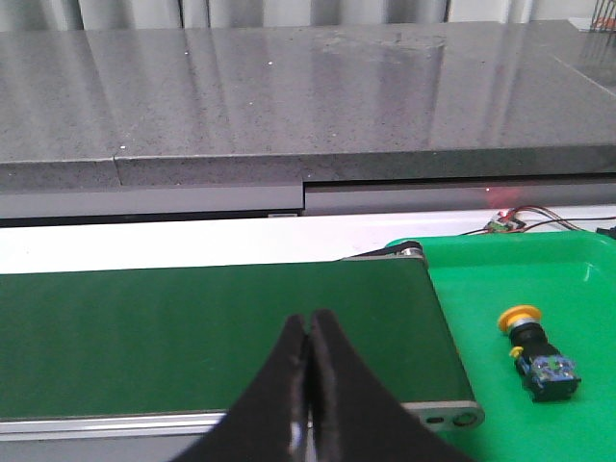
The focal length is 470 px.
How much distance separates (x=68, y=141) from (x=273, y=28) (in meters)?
0.59

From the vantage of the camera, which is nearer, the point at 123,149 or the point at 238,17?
the point at 123,149

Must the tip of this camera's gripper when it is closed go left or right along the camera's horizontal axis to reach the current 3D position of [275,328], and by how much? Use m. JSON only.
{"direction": "left", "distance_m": 0.026}

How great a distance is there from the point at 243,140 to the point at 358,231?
18.2 cm

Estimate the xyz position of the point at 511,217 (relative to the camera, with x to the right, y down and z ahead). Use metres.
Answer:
(0.256, -0.004, 0.592)

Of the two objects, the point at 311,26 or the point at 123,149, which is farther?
the point at 311,26

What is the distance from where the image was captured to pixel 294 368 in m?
0.09

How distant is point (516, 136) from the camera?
581 mm

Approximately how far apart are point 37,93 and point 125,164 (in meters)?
0.29

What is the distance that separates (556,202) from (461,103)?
0.605 feet

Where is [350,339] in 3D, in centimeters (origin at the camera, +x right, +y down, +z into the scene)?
(3.5, 9.1, 36.1)

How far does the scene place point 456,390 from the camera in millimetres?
323

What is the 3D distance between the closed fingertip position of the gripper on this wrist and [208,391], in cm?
23.7

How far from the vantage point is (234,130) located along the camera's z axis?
60.9 centimetres

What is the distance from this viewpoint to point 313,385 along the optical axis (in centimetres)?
9.0

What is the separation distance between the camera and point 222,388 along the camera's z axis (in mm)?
329

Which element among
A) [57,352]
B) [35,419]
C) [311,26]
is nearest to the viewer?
[35,419]

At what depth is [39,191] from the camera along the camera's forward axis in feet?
1.90

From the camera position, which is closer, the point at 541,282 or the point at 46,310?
the point at 46,310

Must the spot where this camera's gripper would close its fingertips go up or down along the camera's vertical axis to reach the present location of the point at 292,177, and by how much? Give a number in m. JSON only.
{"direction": "up", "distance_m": 0.083}

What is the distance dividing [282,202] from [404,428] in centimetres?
55.0

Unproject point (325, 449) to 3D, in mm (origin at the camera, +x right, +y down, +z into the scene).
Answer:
(3, 34, 71)

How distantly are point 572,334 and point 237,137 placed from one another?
0.42m

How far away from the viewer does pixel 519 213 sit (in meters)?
0.61

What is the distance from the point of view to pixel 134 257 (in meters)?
0.55

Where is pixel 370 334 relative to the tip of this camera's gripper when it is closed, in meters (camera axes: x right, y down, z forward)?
(0.047, 0.056, 0.248)

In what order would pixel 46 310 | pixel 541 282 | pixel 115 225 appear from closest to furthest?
pixel 46 310, pixel 541 282, pixel 115 225
